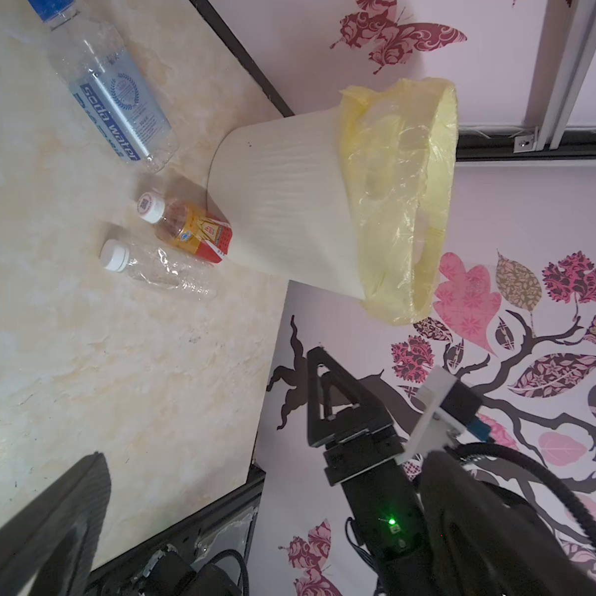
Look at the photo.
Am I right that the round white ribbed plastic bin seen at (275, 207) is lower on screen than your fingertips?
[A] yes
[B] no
B
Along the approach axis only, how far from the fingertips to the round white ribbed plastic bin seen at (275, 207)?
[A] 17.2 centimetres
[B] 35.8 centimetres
B
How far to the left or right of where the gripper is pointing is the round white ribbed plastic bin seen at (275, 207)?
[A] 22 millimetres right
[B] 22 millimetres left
A
